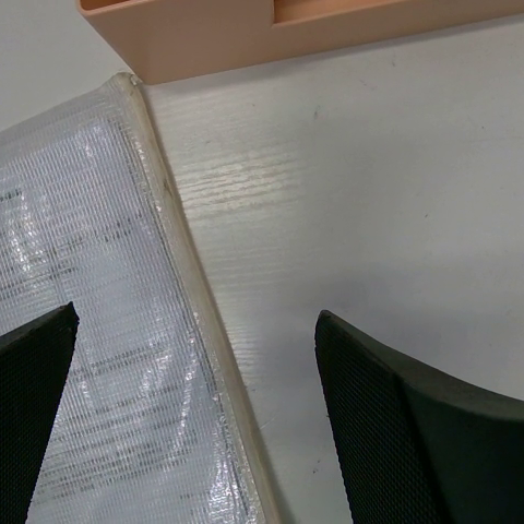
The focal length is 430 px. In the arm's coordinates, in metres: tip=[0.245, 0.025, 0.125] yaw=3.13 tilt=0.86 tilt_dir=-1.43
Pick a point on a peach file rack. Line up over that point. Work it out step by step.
Peach file rack: at (169, 40)
Spot straight below the gripper: (235, 287)
Offset right in the image ~ -0.028 m
Offset up in the image ~ 0.129 m
Image right, in the arm's axes = (cos(yaw), sin(yaw)) = (cos(3.13), sin(3.13)) = (-1.000, 0.012)
Image up, in the arm's axes = (-sin(yaw), cos(yaw)) = (-0.012, -1.000)
Move = offset right * image right + offset up * image up = -0.028 * (-1.000, 0.012) + 0.129 * (-0.012, -1.000) = (0.026, -0.129) m
Goal = tip + move = (0.245, 0.025) + (0.026, -0.129) = (0.271, -0.104) m
Length of the move = sqrt(0.026**2 + (-0.129)**2) = 0.132 m
Lined up before the move (within 0.02 m)? 0.132 >= 0.02, so no
